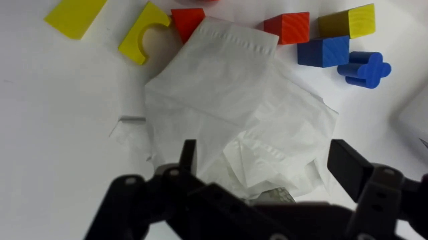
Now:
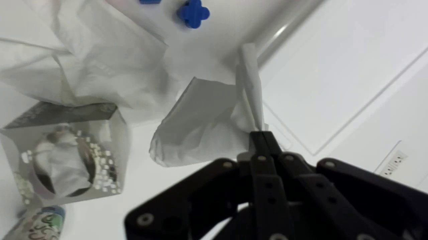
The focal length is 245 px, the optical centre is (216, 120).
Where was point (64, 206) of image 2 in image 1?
out of view
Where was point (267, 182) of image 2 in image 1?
on the gripper
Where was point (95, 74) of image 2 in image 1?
[264, 158]
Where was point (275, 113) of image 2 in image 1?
out of view
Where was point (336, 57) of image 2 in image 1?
out of view
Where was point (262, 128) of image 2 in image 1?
moved
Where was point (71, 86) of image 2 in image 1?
[240, 175]
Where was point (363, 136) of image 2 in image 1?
out of view
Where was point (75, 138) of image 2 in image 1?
out of view
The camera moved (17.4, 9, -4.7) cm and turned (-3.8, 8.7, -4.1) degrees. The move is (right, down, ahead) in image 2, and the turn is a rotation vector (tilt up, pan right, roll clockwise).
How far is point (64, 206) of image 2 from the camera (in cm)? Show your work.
In image 1: out of view, so can't triangulate
Estimated depth ~ 45.8 cm
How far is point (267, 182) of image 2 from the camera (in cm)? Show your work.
In image 1: it moves with the camera, so can't triangulate
Estimated depth ~ 10.0 cm
